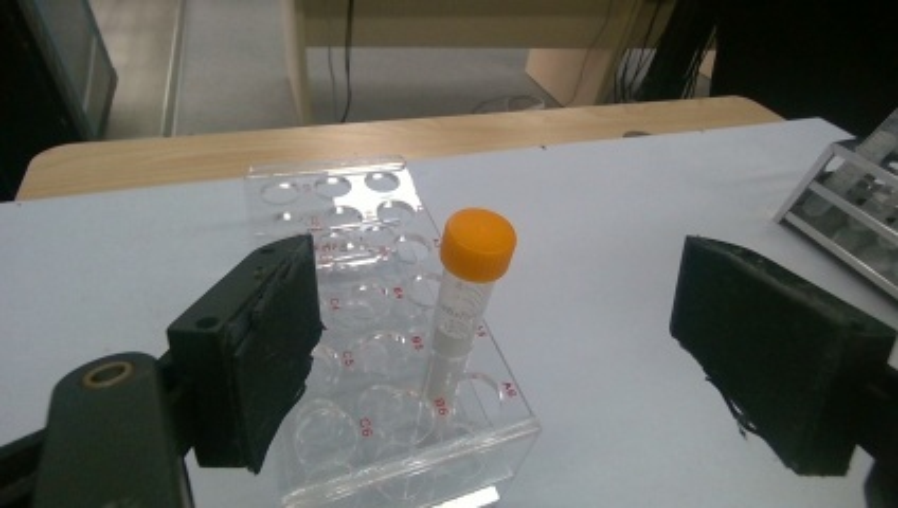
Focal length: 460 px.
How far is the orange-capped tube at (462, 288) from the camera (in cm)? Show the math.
True size ≈ 6.2 cm
Endpoints: (427, 395), (488, 210)
Apparent size = √((488 − 427)² + (395 − 210)²) = 195 px
Depth = focal length × true size / apparent size = 460 × 6.2 / 195 = 14.6 cm
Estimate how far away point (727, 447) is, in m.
0.223
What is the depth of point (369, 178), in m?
0.227
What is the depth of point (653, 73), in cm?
143.5
